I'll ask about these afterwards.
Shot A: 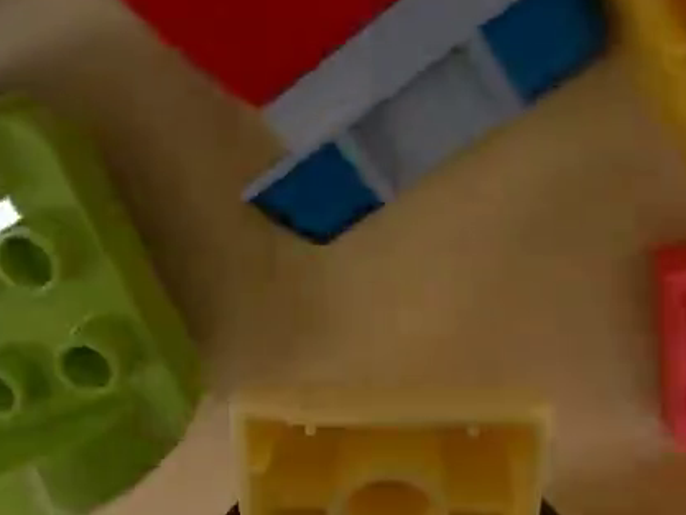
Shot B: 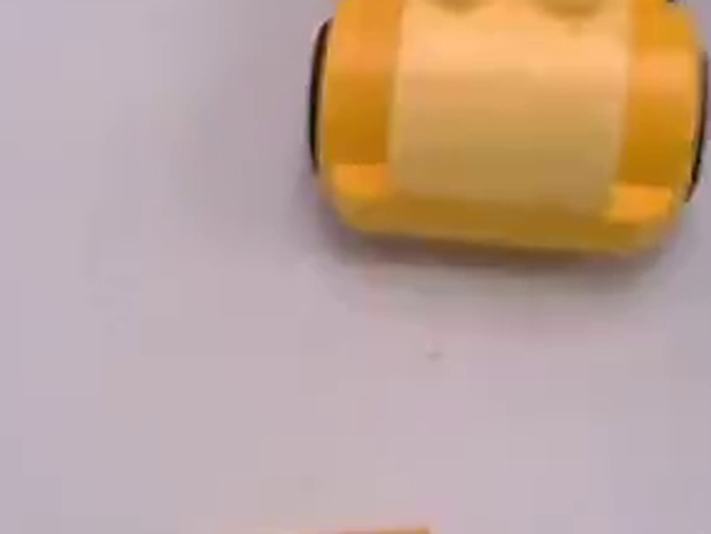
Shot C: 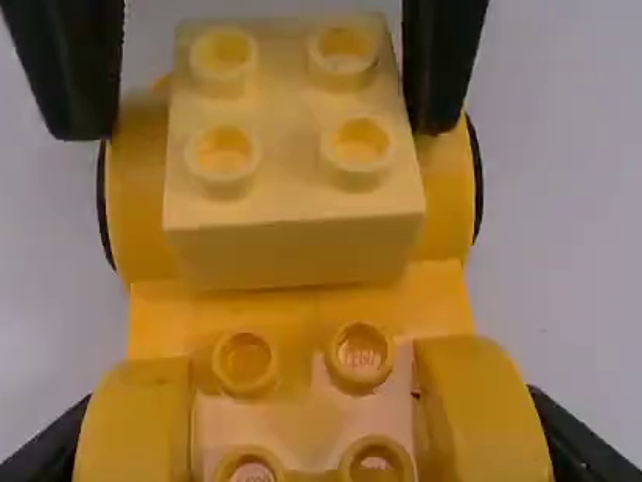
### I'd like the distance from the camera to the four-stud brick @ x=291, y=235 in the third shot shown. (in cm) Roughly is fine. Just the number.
8

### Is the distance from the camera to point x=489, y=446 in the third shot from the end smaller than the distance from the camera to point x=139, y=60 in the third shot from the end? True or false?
True.

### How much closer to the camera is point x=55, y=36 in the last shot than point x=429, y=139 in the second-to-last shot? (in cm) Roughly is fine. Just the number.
7

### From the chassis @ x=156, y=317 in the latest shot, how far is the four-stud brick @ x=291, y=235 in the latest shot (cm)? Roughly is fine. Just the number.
3

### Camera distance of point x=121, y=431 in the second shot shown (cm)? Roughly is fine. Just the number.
15

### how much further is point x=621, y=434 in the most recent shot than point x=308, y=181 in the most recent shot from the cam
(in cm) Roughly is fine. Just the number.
3

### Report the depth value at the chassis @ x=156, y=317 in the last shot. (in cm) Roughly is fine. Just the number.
9

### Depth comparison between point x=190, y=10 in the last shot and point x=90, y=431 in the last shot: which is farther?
point x=190, y=10 in the last shot

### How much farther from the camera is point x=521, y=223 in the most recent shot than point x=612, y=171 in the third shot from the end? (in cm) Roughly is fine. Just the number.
3

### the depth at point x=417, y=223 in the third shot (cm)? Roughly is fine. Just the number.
8

